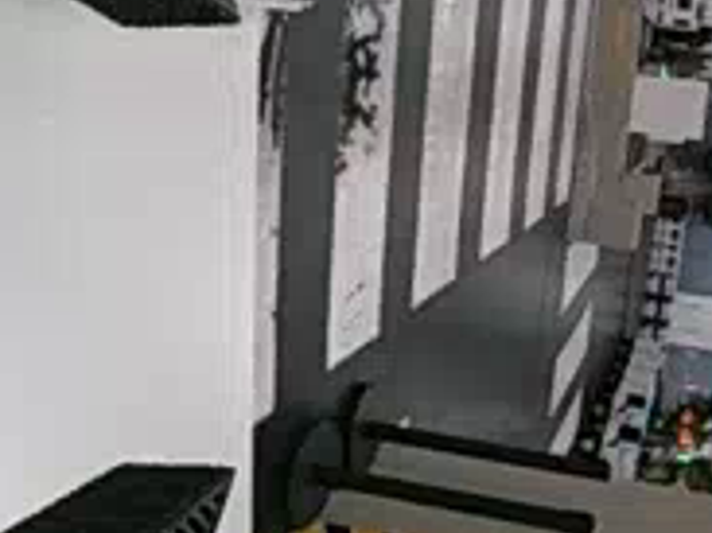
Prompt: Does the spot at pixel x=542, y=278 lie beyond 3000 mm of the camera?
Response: yes

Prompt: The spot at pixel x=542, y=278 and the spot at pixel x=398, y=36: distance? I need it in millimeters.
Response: Around 3319 mm.

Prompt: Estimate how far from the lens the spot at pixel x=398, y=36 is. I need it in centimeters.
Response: I'd say 283.3 cm.

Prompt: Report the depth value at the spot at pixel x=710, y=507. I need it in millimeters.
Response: It's 2875 mm away.

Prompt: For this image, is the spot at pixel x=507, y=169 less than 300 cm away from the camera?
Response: no

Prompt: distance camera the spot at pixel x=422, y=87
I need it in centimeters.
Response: Somewhere near 310.4 cm.

